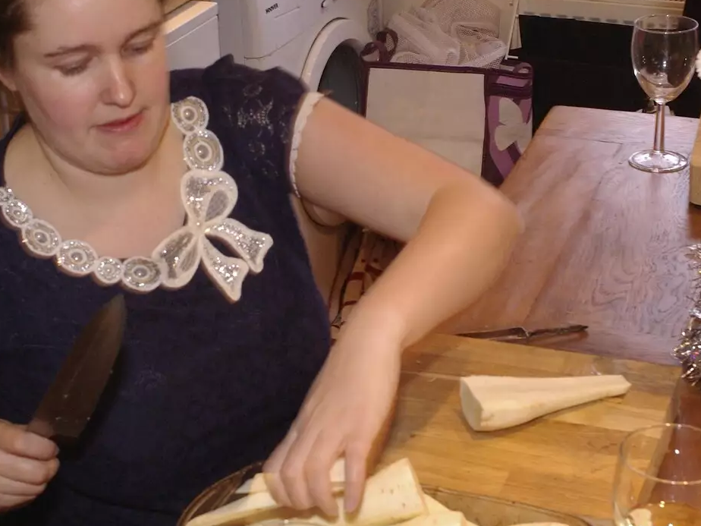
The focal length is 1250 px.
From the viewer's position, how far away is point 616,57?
136 inches

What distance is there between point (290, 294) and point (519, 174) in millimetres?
578

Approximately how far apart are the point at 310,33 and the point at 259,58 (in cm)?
32

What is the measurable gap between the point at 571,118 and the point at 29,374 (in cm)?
110

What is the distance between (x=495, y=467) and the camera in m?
1.15

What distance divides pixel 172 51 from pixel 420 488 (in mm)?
1602

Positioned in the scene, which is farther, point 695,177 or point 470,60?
point 470,60

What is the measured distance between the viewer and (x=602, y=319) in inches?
57.4

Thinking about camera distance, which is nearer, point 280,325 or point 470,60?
point 280,325

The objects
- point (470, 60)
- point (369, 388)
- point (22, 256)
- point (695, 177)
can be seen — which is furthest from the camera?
point (470, 60)

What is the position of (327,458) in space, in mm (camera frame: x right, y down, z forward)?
(-19, 157, 1003)

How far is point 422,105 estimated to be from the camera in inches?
135

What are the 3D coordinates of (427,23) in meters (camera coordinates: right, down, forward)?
(0.23, -0.73, 3.78)

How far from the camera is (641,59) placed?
6.30 ft

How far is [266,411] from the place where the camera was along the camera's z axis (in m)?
1.41

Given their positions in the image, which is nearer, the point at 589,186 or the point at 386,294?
the point at 386,294

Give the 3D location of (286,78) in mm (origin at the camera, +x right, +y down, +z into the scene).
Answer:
(-75, -215, 1453)

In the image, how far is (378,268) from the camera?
10.2 ft

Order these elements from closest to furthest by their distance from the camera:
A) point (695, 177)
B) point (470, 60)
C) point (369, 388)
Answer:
1. point (369, 388)
2. point (695, 177)
3. point (470, 60)

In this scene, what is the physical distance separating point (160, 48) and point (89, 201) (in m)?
0.20

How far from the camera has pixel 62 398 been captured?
105 centimetres

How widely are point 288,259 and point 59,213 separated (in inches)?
10.4

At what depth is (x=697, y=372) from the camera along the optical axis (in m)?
1.31
